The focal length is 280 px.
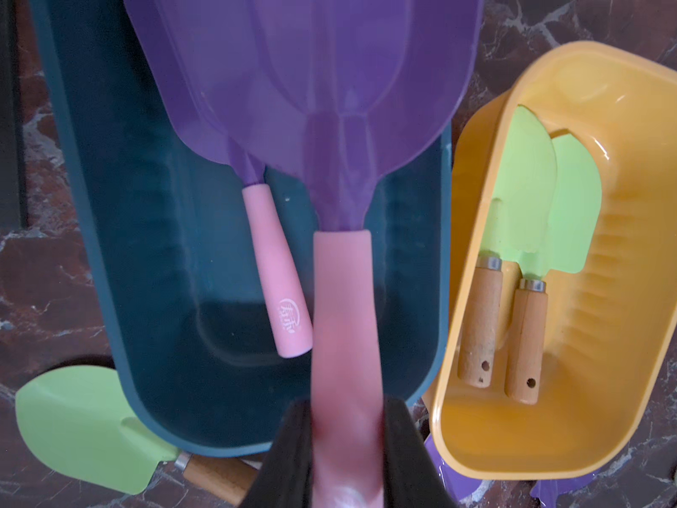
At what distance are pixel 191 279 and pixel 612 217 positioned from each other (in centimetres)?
32.3

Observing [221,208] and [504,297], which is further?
[504,297]

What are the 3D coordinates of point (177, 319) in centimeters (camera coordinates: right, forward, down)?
(-9.8, 17.8, 3.8)

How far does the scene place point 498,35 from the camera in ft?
0.646

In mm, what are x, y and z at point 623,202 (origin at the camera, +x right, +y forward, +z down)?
(225, 216, -38)

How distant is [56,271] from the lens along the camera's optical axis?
0.603 feet

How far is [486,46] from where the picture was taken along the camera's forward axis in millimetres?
197

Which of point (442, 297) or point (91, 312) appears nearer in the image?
point (442, 297)

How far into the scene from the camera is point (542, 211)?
0.215 metres

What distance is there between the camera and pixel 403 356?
0.184m

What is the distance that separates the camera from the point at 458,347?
22.6cm

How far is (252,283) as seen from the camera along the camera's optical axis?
0.652 feet

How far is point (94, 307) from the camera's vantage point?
191mm

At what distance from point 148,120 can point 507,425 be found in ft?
1.025

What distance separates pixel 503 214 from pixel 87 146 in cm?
24.8

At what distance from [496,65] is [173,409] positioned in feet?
0.950
